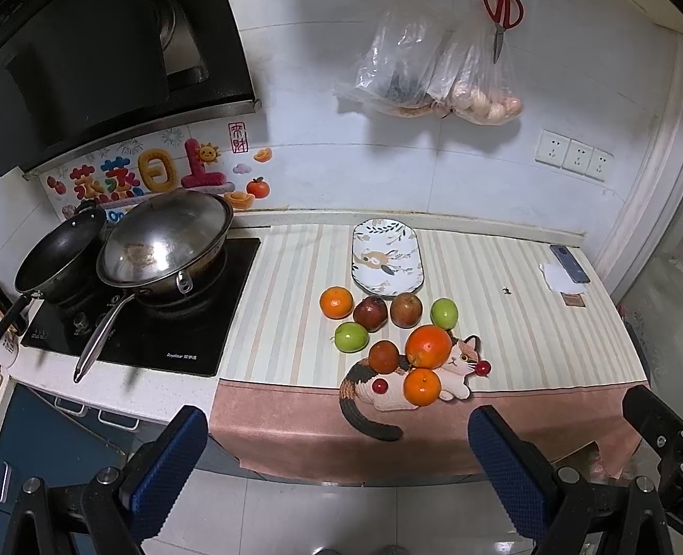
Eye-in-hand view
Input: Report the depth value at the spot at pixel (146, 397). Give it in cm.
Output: 48.5 cm
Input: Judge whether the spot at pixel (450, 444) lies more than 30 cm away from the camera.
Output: yes
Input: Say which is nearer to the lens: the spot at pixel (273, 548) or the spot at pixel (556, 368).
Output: the spot at pixel (556, 368)
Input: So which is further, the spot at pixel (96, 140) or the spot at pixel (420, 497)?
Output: the spot at pixel (420, 497)
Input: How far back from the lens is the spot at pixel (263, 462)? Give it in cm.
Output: 52.7 cm
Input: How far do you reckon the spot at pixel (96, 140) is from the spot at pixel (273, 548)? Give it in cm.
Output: 140.0 cm
